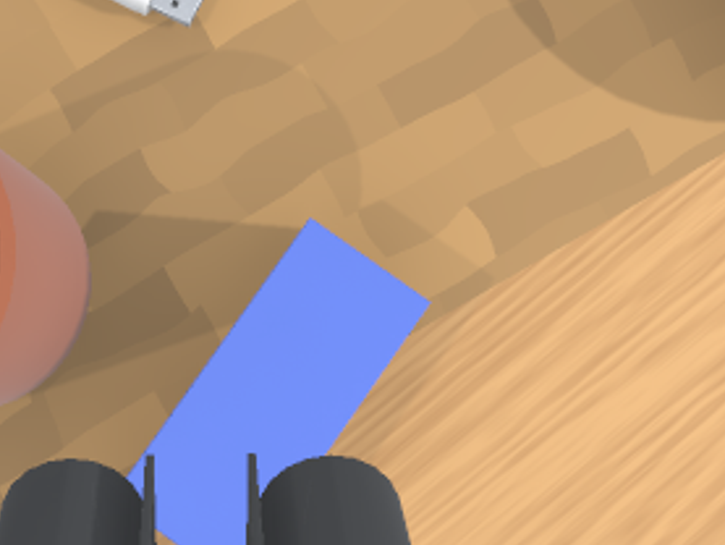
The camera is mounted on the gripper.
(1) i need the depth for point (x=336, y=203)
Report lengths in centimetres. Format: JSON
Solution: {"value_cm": 33.7}
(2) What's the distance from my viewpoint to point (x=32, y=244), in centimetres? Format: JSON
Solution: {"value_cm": 24.1}
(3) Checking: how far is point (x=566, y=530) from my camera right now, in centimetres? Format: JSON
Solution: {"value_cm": 34.0}
